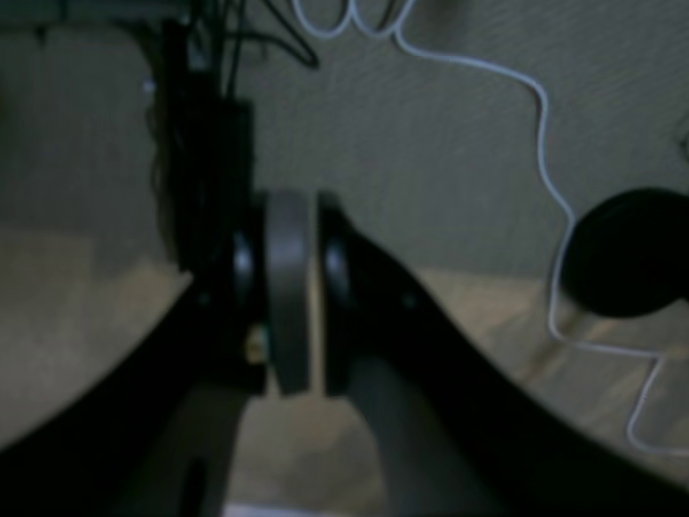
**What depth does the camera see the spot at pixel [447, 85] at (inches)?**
Roughly 18.8 in from the viewpoint.

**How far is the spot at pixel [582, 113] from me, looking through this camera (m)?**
Roughly 0.502 m.

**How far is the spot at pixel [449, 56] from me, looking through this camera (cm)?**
Maybe 46.6 cm.

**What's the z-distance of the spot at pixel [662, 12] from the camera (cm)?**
Roughly 46.5 cm.

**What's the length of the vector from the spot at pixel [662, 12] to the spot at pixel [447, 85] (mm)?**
200 mm

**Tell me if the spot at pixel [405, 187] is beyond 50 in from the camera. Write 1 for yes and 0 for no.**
0

